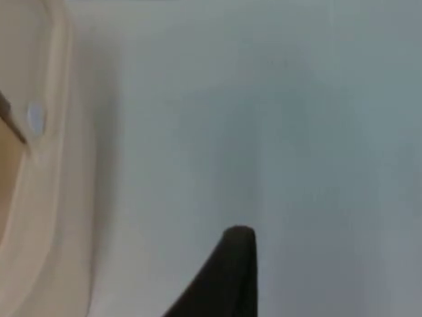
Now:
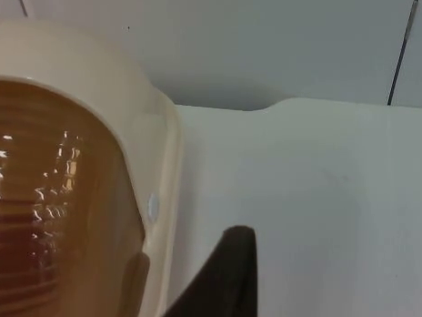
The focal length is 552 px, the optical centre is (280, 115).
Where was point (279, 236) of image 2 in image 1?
[214, 132]
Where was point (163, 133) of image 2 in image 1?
[44, 28]
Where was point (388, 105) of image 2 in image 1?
out of view
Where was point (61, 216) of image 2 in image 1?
out of view
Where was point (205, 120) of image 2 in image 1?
[123, 12]
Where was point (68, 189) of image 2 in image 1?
out of view
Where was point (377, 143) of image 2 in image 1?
[318, 20]
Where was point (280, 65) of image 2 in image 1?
out of view
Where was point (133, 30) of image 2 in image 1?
out of view
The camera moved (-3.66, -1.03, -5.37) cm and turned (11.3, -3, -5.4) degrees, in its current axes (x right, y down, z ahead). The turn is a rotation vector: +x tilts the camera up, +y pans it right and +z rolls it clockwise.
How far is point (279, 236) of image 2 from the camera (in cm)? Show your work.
Match in image 1: (214, 132)
Lens distortion: small
With the camera's turn undone = (214, 132) rotated by (-11.3, 3, 5.4) degrees = (235, 237)
Disparity in x = 235 − 279 = -44 px
Pixels from centre = 235 − 280 = -45 px
Depth = (focal length × move right − pixels from centre × move ahead) / disparity = (552 × (-3.66) − (-45) × (-5.37)) / (-44) = (-2020.32 − 241.65) / (-44) = -2261.97 / (-44) = 51.4 cm
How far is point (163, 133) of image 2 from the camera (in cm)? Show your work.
Match in image 1: (44, 28)
Lens distortion: small
With the camera's turn undone = (44, 28) rotated by (-11.3, 3, 5.4) degrees = (85, 118)
Disparity in x = 85 − 163 = -78 px
Pixels from centre = 85 − 280 = -195 px
Depth = (focal length × move right − pixels from centre × move ahead) / disparity = (552 × (-3.66) − (-195) × (-5.37)) / (-78) = (-2020.32 − 1047.15) / (-78) = -3067.47 / (-78) = 39.3 cm
